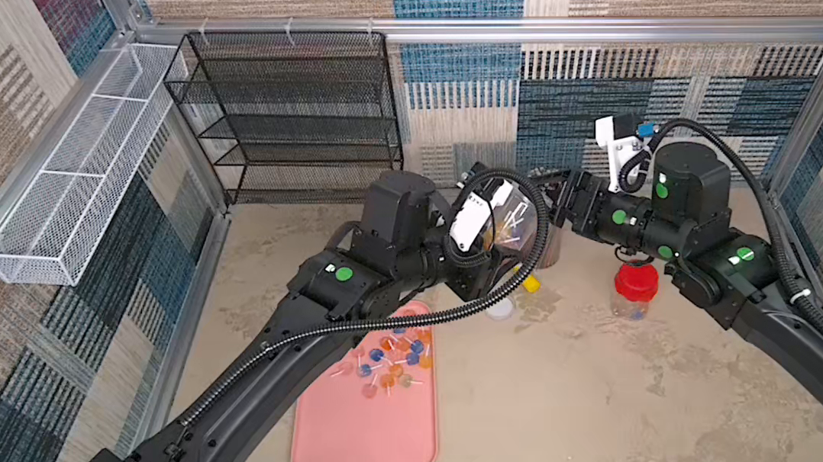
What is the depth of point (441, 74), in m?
1.062
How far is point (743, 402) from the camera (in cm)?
93.3
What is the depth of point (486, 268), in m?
0.635
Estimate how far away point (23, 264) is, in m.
0.688
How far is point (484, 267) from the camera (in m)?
0.633
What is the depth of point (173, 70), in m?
0.884
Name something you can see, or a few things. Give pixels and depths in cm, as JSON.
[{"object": "white wire mesh basket", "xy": [46, 236], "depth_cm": 71.4}, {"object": "black wire shelf rack", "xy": [269, 111], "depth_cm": 110.6}]
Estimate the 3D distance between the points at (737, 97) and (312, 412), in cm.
95.6
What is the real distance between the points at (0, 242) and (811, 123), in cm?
129.7
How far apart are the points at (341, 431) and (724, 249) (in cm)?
64.8
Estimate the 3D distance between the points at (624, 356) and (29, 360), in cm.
86.3
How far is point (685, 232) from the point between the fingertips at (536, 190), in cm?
21.7
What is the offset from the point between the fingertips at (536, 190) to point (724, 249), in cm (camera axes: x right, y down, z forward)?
16.3, 7.2, -16.1
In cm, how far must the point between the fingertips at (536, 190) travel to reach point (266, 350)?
37.5
